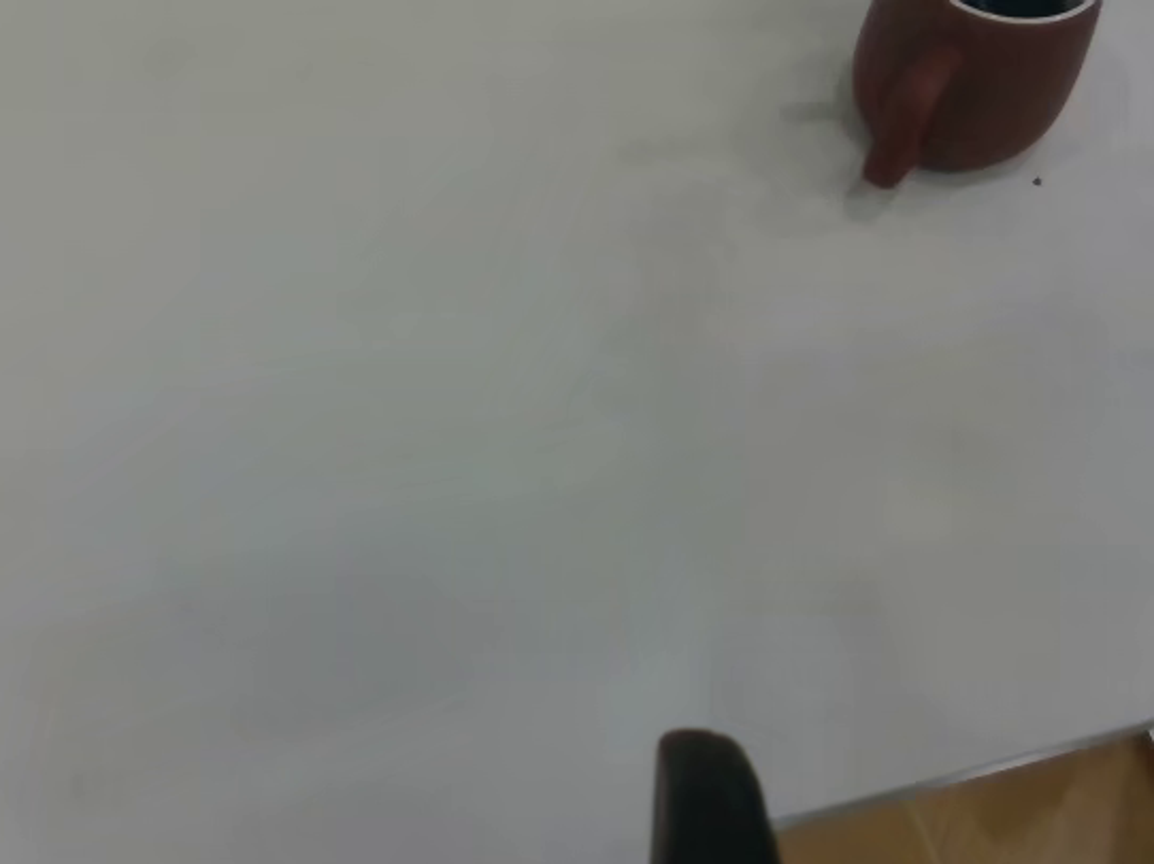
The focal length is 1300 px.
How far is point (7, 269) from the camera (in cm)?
58.8
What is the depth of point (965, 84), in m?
0.537
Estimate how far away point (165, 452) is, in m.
0.546
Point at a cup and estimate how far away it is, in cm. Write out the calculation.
Location: (976, 88)
Edge pixels: (852, 94), (1069, 94)
Apparent size = 1069 − 852 = 217 px
Real size ≈ 9.1 cm
Depth = focal length × real size / apparent size = 1300 × 9.1 / 217 = 54.5 cm
